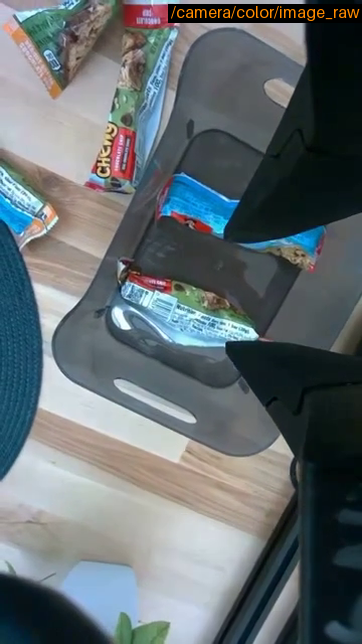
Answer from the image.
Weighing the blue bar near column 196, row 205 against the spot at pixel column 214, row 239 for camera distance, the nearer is the blue bar near column 196, row 205.
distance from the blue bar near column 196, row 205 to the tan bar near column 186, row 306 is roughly 0.07 m
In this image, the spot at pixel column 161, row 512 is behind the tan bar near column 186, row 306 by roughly 0.06 m.
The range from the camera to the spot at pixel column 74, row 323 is 0.25 m.
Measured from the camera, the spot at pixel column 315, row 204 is 0.08 m away.
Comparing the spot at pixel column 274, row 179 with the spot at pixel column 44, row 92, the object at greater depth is the spot at pixel column 44, row 92.
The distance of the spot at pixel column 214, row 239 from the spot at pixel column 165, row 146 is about 0.08 m.
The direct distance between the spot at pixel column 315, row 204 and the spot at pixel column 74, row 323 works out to 0.21 m.
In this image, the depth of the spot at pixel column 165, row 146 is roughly 0.24 m.
